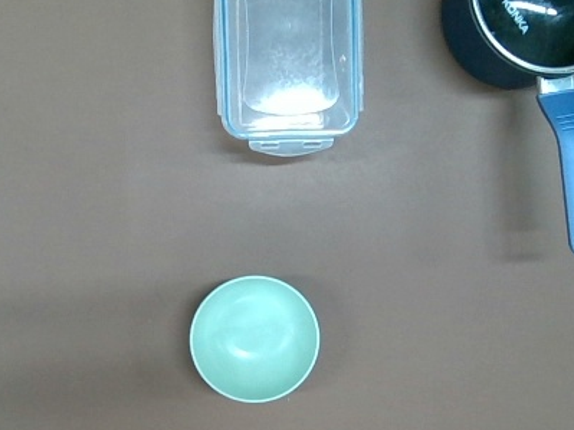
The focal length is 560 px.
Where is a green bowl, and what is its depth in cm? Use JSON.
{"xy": [253, 338], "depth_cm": 62.5}
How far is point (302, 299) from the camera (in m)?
0.599
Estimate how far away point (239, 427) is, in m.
0.641
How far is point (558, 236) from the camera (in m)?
0.617
